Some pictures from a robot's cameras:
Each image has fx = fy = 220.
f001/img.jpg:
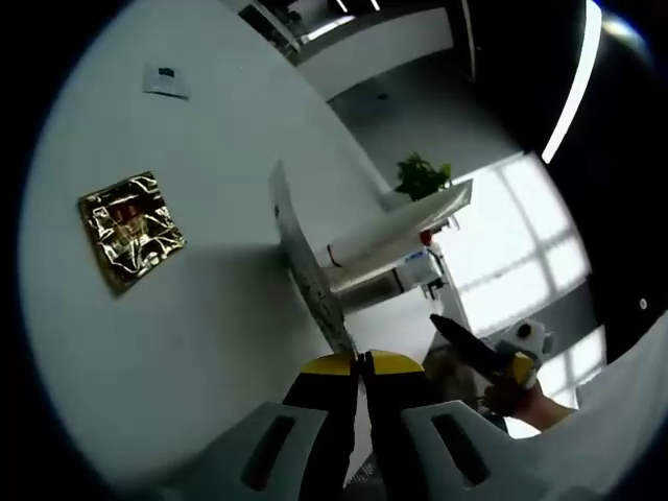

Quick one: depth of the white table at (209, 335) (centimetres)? It's roughly 10.5 cm from the lens.
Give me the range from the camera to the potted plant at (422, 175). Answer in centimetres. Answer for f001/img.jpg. Close to 93.8 cm.
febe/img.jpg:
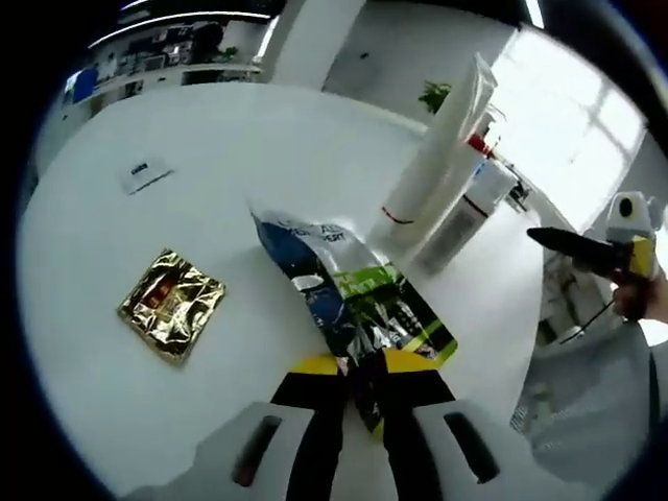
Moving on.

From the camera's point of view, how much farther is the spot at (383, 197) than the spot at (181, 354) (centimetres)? That's about 19.1 cm.
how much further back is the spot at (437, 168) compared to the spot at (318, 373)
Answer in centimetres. The spot at (437, 168) is 6.1 cm farther back.
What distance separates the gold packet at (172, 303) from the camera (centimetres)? It's 9.8 cm away.
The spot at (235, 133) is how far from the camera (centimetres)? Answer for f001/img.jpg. It's about 19.8 cm away.
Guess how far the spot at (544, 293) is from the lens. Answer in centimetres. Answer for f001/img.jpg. Looks like 173.3 cm.
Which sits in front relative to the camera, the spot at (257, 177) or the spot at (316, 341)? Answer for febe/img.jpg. Pretty sure it's the spot at (316, 341).
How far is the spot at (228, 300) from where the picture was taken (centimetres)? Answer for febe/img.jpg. It's 11.8 cm away.
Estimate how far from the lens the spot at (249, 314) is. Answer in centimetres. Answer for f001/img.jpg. Roughly 14.2 cm.
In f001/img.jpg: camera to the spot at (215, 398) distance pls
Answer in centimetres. About 8.7 cm.
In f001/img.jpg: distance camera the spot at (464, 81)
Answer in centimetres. The depth is 214.5 cm.
